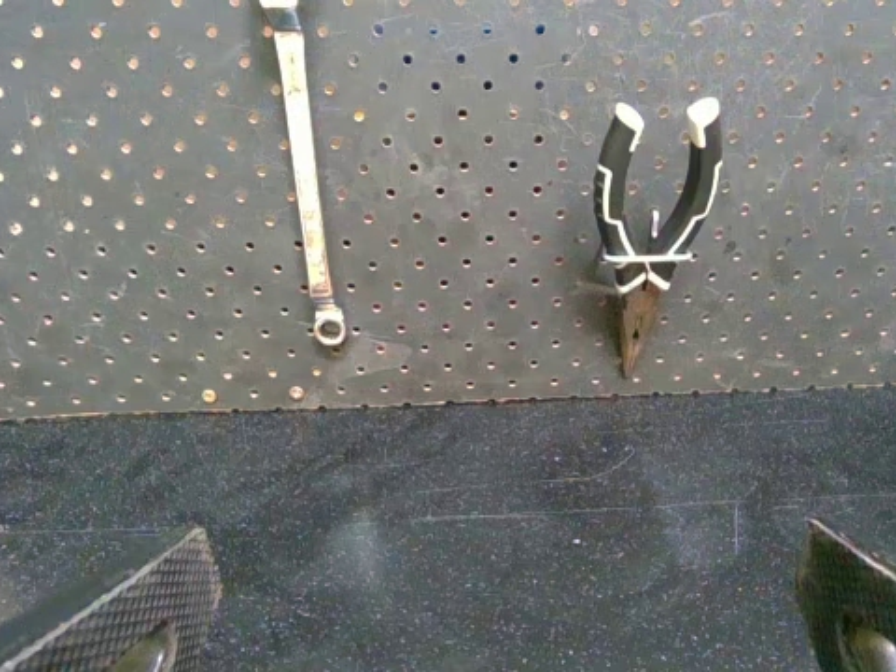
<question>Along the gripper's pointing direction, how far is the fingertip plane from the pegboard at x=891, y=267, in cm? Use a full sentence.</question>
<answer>The axial distance from the jaws to the pegboard at x=891, y=267 is 28cm.</answer>
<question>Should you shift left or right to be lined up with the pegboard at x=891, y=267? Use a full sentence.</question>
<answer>To bring the tool in line with the pegboard at x=891, y=267, nudge it right.</answer>
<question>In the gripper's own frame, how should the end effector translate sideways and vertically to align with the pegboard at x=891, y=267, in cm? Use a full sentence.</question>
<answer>The in-plane displacement from the gripper axis to the pegboard at x=891, y=267 amounts to 22cm right and 5cm down.</answer>
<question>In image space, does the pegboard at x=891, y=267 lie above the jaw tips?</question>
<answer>Yes.</answer>
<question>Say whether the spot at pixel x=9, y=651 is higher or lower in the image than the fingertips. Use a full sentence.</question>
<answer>The spot at pixel x=9, y=651 is lower in the image.</answer>
